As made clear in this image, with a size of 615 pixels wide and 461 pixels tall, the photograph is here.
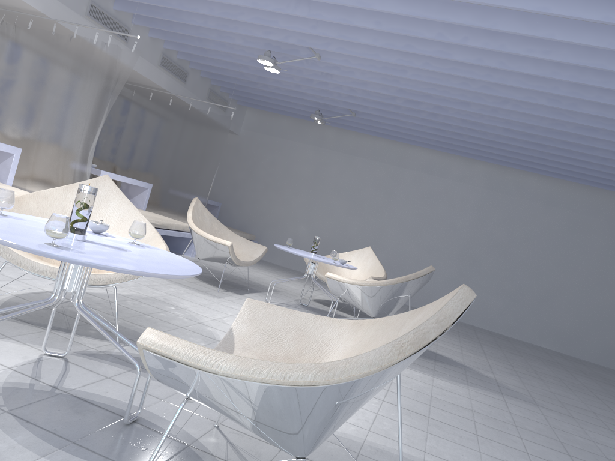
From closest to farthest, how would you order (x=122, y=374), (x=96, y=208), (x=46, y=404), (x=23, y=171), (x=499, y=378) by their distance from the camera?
(x=46, y=404), (x=122, y=374), (x=96, y=208), (x=499, y=378), (x=23, y=171)

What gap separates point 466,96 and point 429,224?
136 inches

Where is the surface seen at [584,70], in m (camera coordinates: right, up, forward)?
(2.16, 1.25, 4.16)

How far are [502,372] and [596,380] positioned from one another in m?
1.99

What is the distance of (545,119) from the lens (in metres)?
5.53

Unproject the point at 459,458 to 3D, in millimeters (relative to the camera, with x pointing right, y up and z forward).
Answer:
(661, -994, 2322)

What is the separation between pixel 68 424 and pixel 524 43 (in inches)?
152

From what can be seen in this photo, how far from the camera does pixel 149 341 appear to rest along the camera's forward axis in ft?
3.92

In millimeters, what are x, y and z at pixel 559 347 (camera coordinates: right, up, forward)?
(3785, -1755, 8001)

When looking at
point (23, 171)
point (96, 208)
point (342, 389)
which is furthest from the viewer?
point (23, 171)

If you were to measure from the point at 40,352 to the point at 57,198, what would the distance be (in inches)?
39.1

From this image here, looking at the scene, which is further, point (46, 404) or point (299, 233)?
point (299, 233)

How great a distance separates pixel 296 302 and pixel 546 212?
4.77m

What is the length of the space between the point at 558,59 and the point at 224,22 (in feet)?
10.4

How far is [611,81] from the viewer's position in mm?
4110

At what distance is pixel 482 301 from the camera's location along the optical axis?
8.31 m

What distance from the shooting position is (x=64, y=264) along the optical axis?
1.79m

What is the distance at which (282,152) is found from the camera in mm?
9305

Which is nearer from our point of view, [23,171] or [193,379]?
[193,379]

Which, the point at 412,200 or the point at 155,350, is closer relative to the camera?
the point at 155,350

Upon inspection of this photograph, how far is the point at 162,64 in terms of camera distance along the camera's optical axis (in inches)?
267

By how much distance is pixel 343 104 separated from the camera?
717 centimetres

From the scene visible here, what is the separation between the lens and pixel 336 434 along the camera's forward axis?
7.18 ft
